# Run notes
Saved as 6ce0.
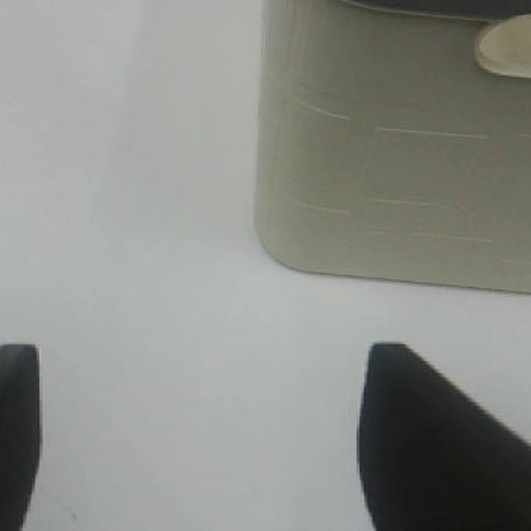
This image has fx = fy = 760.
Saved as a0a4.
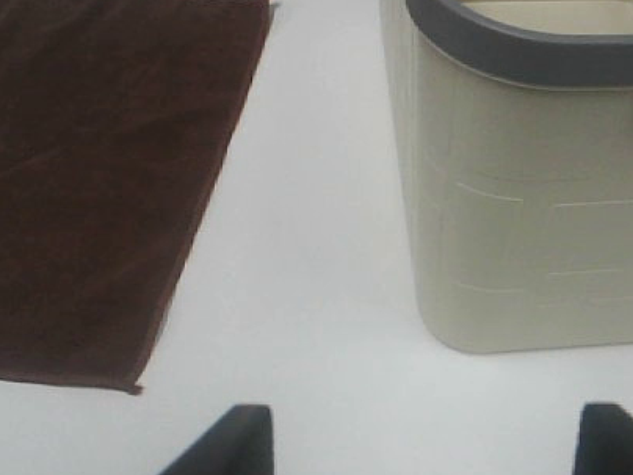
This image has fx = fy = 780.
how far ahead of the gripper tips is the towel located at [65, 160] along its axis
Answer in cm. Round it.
~37 cm
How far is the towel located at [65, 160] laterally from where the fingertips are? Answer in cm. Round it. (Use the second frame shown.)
21 cm left
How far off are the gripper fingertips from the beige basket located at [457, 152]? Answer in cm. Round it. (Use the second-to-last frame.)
~23 cm
